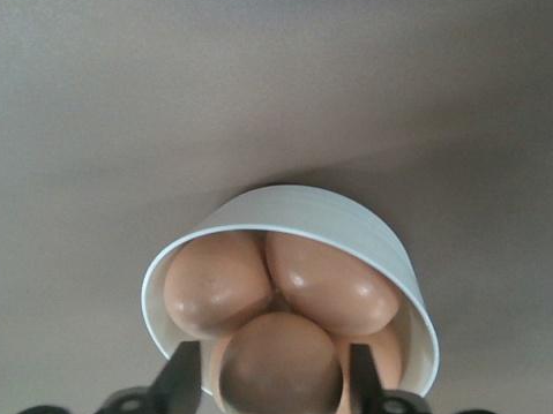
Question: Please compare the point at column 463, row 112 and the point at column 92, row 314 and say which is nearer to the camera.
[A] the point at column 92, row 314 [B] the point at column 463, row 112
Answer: B

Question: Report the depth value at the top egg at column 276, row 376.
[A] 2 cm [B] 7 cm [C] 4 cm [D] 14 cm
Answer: D

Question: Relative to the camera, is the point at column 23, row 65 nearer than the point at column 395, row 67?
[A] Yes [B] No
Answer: B

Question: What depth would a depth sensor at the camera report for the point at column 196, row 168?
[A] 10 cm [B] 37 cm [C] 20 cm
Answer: C

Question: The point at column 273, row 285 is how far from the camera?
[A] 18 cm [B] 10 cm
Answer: A

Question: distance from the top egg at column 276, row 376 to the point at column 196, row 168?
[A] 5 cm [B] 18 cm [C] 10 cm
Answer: C

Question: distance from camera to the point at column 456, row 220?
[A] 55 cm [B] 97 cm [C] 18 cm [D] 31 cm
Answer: C

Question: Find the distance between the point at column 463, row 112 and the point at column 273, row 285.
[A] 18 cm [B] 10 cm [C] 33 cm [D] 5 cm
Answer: B

